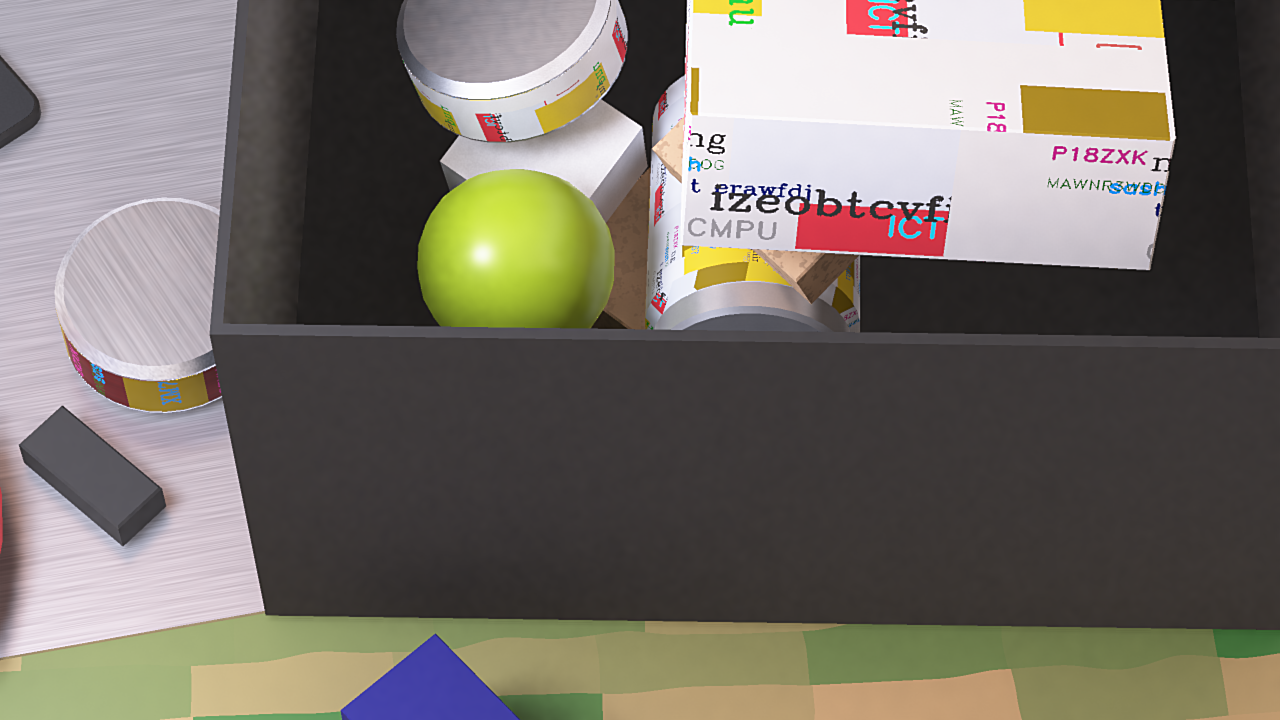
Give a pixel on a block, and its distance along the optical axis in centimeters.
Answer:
(92,475), 149.5 centimeters

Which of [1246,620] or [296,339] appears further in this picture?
[1246,620]

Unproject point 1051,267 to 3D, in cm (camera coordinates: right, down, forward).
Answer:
(16.9, -3.8, 155.8)

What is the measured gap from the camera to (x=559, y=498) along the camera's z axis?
1.394 metres

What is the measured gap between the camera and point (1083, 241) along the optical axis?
1335mm

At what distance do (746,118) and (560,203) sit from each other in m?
0.126

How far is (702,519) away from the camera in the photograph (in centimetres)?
140.7

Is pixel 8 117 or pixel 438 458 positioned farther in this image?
pixel 8 117

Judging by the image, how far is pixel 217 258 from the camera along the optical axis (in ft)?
4.290

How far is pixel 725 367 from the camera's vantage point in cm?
130.7

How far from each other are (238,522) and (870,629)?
0.831 ft

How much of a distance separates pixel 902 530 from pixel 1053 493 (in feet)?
0.202

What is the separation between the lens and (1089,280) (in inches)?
61.23

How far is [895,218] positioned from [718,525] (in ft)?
0.492

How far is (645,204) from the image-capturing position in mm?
1532

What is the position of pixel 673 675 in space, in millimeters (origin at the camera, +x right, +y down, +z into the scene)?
(13, 122, 1474)

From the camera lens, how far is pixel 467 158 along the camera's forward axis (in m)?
1.470
